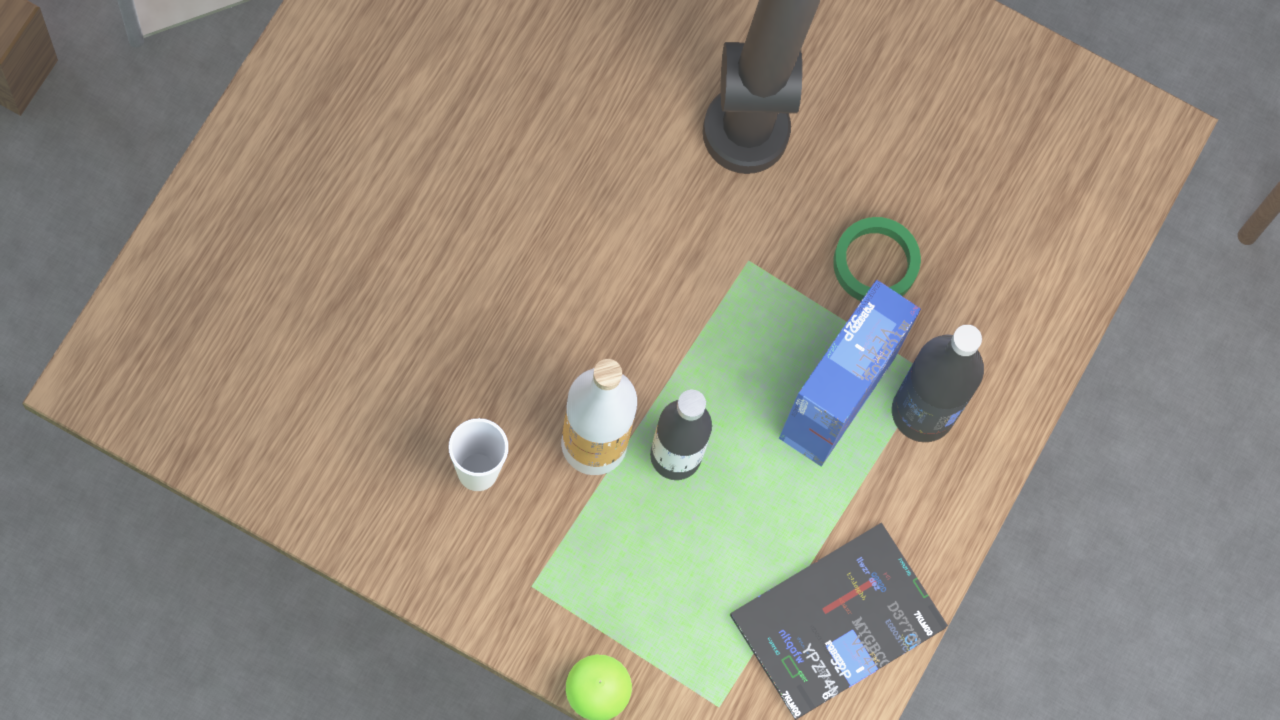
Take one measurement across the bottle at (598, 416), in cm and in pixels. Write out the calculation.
Real span ≈ 7.3 cm
Edges: (566, 411), (632, 422)
Apparent span = √((632 - 566)² + (422 - 411)²) = 67 px
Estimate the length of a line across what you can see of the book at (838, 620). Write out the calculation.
Real span ≈ 20.6 cm
Edges: (762, 667), (914, 574)
Apparent span = √((914 - 762)² + (667 - 574)²) = 178 px
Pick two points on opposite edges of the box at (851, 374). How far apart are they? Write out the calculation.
Real span ≈ 6.5 cm
Edges: (824, 356), (873, 389)
Apparent span = √((873 - 824)² + (389 - 356)²) = 59 px
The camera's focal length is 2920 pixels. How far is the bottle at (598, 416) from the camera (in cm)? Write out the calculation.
Distance from the camera = focal length × real span / apparent span = 2920 × 7.3 / 67 = 318.1 cm
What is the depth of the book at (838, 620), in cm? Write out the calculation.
Distance from the camera = focal length × real span / apparent span = 2920 × 20.6 / 178 = 337.9 cm
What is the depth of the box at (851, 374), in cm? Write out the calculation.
Distance from the camera = focal length × real span / apparent span = 2920 × 6.5 / 59 = 321.7 cm
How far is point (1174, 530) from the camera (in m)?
4.102
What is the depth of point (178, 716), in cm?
394.3
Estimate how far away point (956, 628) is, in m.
4.043
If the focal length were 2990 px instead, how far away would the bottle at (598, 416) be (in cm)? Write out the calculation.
Distance from the camera = focal length × real span / apparent span = 2990 × 7.3 / 67 = 325.8 cm
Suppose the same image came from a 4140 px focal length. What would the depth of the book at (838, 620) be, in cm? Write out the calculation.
Distance from the camera = focal length × real span / apparent span = 4140 × 20.6 / 178 = 479.1 cm
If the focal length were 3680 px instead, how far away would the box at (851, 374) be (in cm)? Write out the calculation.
Distance from the camera = focal length × real span / apparent span = 3680 × 6.5 / 59 = 405.4 cm
